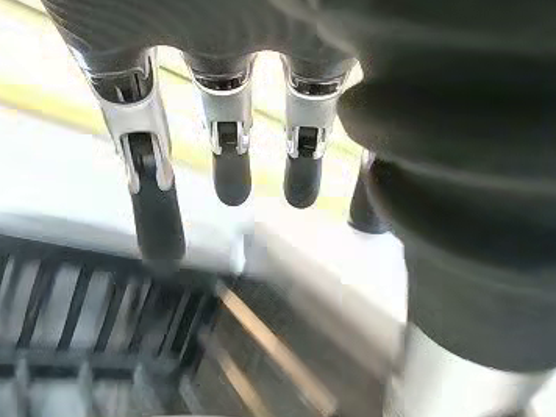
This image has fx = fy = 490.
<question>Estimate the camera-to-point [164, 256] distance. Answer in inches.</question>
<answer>around 5.8 inches</answer>
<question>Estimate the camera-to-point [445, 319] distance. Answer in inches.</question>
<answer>around 3.6 inches</answer>
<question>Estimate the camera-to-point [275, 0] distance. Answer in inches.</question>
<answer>around 2.8 inches</answer>
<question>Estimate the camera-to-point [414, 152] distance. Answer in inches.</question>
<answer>around 2.5 inches</answer>
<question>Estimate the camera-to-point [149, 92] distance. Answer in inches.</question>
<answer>around 4.7 inches</answer>
